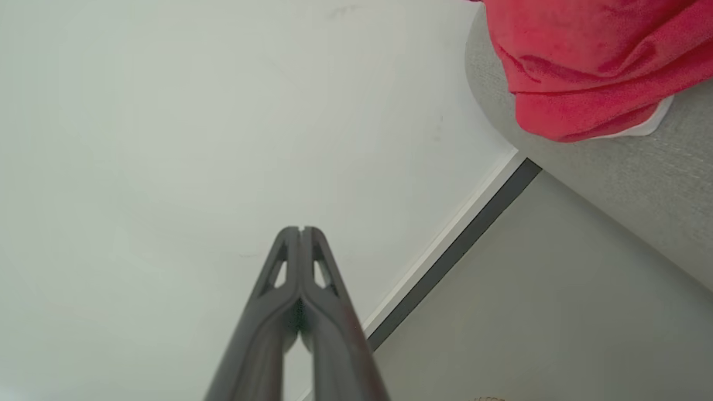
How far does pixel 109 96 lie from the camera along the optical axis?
0.497 metres

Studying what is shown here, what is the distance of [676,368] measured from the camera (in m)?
0.435

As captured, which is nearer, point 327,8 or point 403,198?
point 327,8

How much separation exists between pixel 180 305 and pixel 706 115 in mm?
763

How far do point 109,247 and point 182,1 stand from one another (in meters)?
0.426

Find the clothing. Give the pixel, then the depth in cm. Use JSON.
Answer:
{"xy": [615, 14], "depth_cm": 18.1}

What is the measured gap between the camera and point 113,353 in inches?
28.63

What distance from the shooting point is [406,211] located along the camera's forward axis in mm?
698

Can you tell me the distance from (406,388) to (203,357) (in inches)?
17.13

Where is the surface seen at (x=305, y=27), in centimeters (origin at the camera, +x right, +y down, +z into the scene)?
(-7.2, -23.6, 51.5)

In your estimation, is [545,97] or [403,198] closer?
[545,97]

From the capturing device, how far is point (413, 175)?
0.664 m

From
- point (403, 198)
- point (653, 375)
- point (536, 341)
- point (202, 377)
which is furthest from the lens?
point (202, 377)

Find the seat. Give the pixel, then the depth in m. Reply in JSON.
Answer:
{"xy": [701, 216], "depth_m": 0.208}

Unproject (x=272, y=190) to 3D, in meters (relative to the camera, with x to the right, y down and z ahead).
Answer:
(-0.143, -0.016, 0.621)

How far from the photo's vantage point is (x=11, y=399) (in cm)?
74.3

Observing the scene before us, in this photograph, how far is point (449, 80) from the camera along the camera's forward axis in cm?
59.6

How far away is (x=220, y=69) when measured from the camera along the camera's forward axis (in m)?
0.514

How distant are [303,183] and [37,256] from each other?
0.493m
